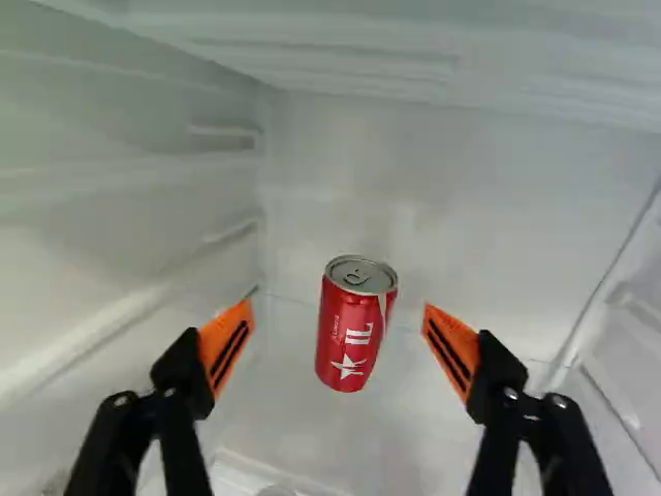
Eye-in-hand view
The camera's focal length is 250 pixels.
Q1. Please give distance of the spot at pixel x=296, y=363 from the spot at pixel x=132, y=287. [cm] Return JSON.
A1. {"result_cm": 25.5}

Q2. What's the depth to the spot at pixel x=143, y=401 in cm? Return JSON.
A2. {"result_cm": 10.1}

Q3. Does the spot at pixel x=132, y=287 appear deeper in the image than the spot at pixel x=296, y=363? Return JSON.
A3. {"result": false}

Q4. How far is the spot at pixel x=287, y=75 from where the picture was taken in cm? Return JSON.
A4. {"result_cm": 17.8}

Q5. How far away does the spot at pixel x=421, y=474 sit from the point where this was shot in cm? Return JSON.
A5. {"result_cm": 29.5}

Q6. Could you estimate how far the spot at pixel x=586, y=210 is from the camera in cm? Return JSON.
A6. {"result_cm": 21.8}

Q7. In this picture, how far from the camera is the spot at pixel x=447, y=146 in cm? Return JSON.
A7. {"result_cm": 22.7}

